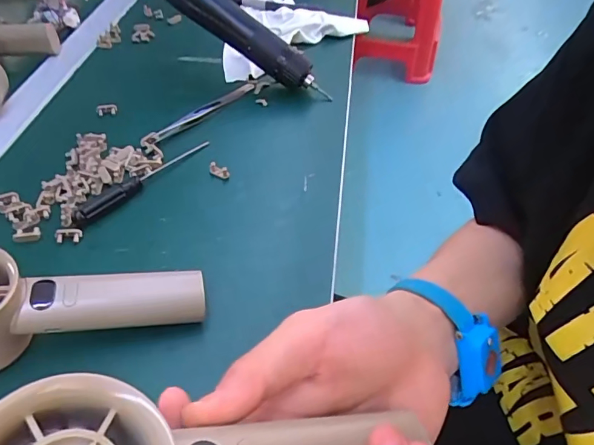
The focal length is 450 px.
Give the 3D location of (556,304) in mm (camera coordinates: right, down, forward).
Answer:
(138, 44, 253)

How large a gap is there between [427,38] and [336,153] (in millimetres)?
1407

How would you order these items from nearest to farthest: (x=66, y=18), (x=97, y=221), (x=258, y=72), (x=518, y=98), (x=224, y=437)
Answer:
(x=224, y=437) < (x=97, y=221) < (x=518, y=98) < (x=258, y=72) < (x=66, y=18)

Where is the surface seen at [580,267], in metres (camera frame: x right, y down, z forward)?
(0.145, 0.023, 0.243)

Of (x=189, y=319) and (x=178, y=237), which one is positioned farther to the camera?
(x=178, y=237)

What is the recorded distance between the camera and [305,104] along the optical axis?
44.7cm

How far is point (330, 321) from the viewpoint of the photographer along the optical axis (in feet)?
0.630

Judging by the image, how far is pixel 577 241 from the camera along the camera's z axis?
24.5cm

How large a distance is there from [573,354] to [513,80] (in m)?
1.886

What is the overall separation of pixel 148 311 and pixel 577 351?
236 millimetres

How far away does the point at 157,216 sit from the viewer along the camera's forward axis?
0.338 metres

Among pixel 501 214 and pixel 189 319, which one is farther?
pixel 501 214

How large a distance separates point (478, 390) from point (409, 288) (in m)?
0.064

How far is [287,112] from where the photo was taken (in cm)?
44.1

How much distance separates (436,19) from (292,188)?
147.0 centimetres

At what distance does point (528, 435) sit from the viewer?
33.0 cm

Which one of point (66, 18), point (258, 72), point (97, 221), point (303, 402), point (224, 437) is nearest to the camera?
point (224, 437)

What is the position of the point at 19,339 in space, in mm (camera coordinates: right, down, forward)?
(-158, 67, 241)

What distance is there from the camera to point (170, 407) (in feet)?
0.522

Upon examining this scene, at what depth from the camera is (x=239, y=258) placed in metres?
0.322

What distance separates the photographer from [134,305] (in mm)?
258

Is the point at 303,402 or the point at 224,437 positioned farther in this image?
the point at 303,402

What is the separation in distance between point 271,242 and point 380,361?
15.4 cm
